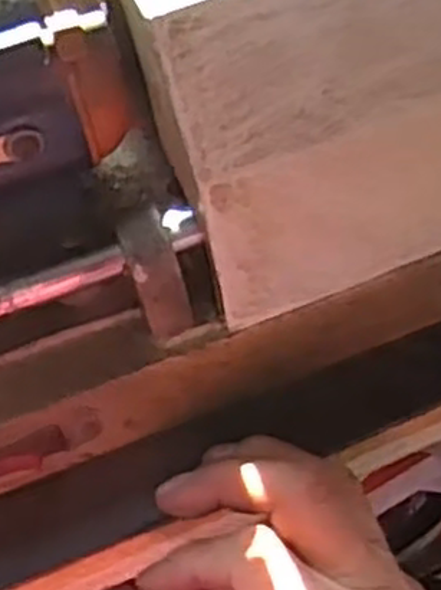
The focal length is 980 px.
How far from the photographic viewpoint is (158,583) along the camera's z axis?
31.8 centimetres

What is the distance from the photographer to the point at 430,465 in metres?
0.65

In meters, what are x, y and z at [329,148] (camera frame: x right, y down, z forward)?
(0.031, -0.041, 0.273)

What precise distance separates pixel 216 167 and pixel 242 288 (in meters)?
0.05

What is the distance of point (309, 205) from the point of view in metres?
0.29

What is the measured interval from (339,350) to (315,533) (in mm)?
71

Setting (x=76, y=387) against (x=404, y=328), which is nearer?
(x=76, y=387)

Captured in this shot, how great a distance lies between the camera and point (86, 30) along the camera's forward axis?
260 millimetres

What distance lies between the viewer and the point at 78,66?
269 mm

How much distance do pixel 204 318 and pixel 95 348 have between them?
37 mm

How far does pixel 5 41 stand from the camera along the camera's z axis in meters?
0.26

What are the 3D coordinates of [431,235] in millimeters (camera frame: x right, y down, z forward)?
(69, -19, 315)

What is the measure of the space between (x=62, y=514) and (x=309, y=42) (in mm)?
188

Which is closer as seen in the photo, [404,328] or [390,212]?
[390,212]

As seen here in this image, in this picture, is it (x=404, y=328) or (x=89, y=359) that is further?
(x=404, y=328)

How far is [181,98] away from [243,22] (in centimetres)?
2.5

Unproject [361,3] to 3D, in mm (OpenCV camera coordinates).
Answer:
(37, -76, 257)

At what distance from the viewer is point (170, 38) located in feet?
0.82

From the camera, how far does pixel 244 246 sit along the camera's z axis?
0.29 metres

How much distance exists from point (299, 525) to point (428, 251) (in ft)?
0.33

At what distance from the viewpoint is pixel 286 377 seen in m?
0.35
